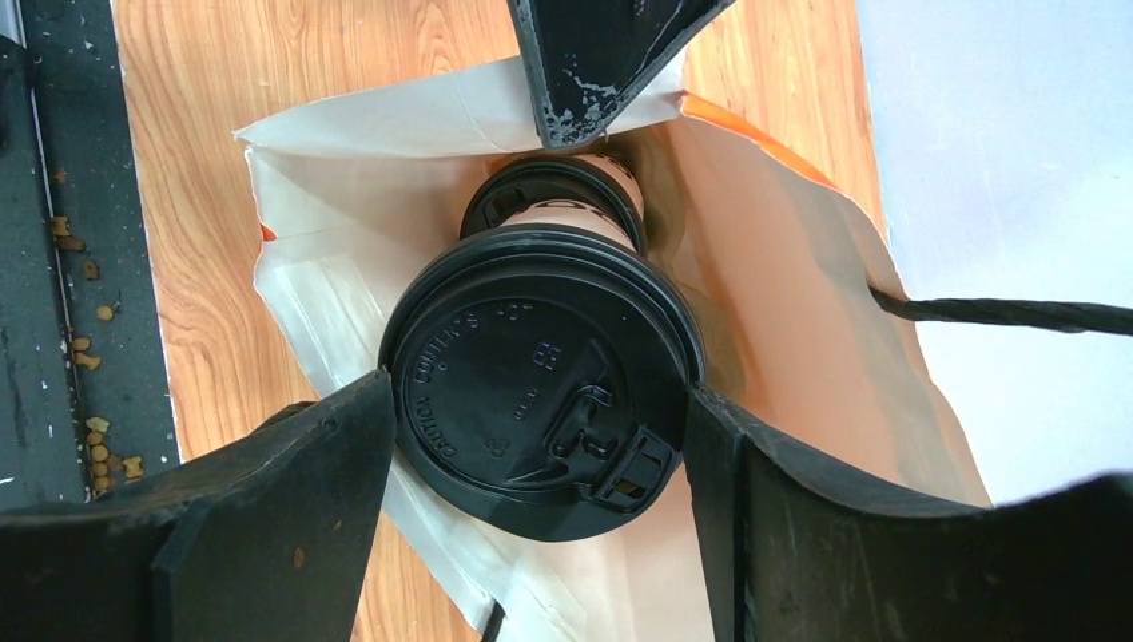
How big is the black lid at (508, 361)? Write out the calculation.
Actual span ≈ 7.7 cm
Opposite edges: (398, 306), (680, 447)
Apparent span = √((680 − 398)² + (447 − 306)²) = 315 px
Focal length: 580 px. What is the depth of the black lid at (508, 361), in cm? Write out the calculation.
Distance = focal length × actual span / apparent span = 580 × 7.7 / 315 = 14.2 cm
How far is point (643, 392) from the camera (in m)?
0.137
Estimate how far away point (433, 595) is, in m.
0.340
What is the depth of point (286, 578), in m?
0.089
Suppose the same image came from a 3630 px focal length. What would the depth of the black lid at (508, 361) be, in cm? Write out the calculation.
Distance = focal length × actual span / apparent span = 3630 × 7.7 / 315 = 88.7 cm
